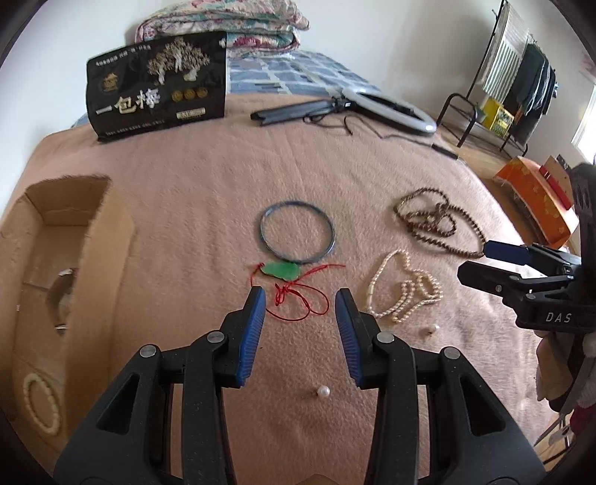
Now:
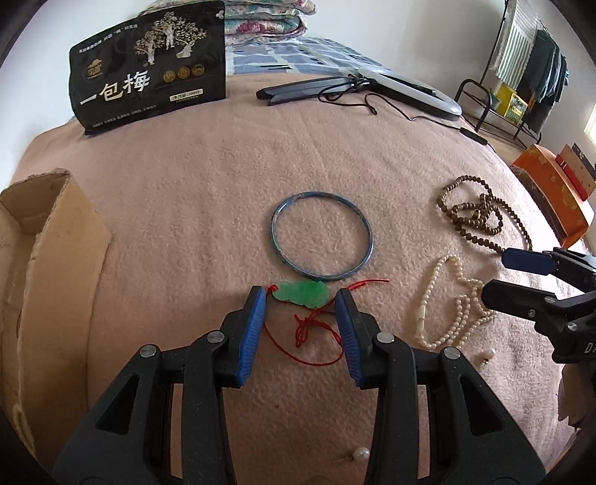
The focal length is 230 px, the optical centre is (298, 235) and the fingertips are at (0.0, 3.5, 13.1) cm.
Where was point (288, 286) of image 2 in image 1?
[271, 264]
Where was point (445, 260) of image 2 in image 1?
[394, 254]
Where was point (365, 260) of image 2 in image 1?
[327, 250]
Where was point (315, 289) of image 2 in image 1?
[290, 268]
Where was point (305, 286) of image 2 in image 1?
[283, 266]
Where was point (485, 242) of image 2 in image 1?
[434, 241]
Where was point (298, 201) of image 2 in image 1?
[281, 208]
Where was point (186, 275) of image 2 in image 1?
[198, 258]
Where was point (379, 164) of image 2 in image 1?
[347, 179]
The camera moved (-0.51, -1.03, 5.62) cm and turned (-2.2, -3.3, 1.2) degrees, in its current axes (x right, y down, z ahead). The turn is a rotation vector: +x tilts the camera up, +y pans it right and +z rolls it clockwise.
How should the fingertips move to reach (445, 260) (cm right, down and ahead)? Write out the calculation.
Same point in image 1: (394, 254)
Lens distortion: too large to triangulate
Estimated depth: about 14.4 cm
Right of the camera: about 10.8 cm
Down from the camera: about 1.9 cm
From the fingertips = (right, down, depth) - fingertips = (10.8, 1.9, 14.4) - (0.0, 3.5, 13.1) = (10.8, -1.6, 1.3) cm
Between the fingers? no
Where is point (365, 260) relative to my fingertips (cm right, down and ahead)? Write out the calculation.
Same point in image 1: (327, 250)
Lens distortion: too large to triangulate
Estimated depth: about 13.7 cm
Right of the camera = (x - centre x) * depth / focal length = (365 - 298) * 13.7 / 230 = 4.0 cm
Down from the camera = (y - centre y) * depth / focal length = (260 - 235) * 13.7 / 230 = 1.5 cm
From the fingertips = (right, down, depth) - fingertips = (4.0, 1.5, 13.7) - (0.0, 3.5, 13.1) = (4.0, -2.0, 0.6) cm
Between the fingers? maybe
